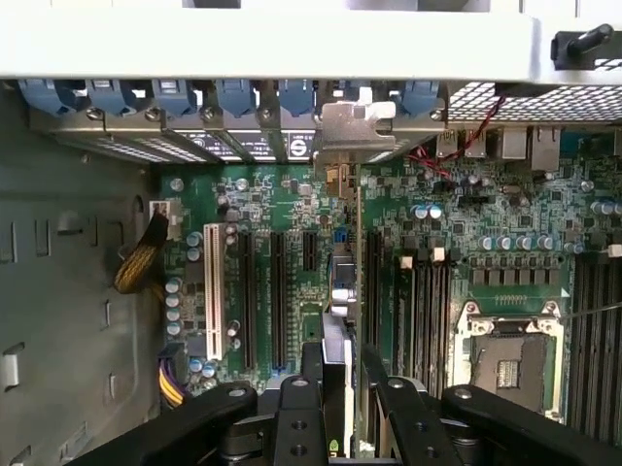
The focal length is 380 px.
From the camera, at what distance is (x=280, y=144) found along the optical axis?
0.18 meters

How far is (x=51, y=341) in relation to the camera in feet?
0.49

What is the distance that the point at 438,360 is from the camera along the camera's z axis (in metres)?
0.26

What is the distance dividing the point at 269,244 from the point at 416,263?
9.3 centimetres

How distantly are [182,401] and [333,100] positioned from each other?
0.18 m

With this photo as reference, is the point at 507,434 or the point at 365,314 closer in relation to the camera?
the point at 507,434

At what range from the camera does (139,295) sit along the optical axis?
0.23 metres

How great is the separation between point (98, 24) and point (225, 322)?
0.632 ft

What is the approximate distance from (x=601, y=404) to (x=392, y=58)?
0.29 metres

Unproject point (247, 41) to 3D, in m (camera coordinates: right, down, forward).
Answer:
(-0.015, -0.048, 0.093)

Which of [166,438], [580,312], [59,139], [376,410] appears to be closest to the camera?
[166,438]

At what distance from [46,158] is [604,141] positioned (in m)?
0.31

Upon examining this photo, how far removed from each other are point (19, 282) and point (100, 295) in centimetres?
5.5

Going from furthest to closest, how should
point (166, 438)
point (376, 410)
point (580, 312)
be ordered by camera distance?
point (580, 312)
point (376, 410)
point (166, 438)

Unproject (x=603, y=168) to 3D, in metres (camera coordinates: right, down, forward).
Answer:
(0.196, -0.046, 0.253)

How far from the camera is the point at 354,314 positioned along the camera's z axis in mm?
147

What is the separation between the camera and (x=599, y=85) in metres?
0.10

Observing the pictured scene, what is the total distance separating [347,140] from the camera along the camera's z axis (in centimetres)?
12.7

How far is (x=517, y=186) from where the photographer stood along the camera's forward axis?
9.77 inches

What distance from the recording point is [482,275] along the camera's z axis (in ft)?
0.81

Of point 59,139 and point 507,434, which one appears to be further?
point 59,139

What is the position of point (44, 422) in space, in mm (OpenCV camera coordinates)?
(-101, 70, 143)

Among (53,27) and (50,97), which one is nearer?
(53,27)
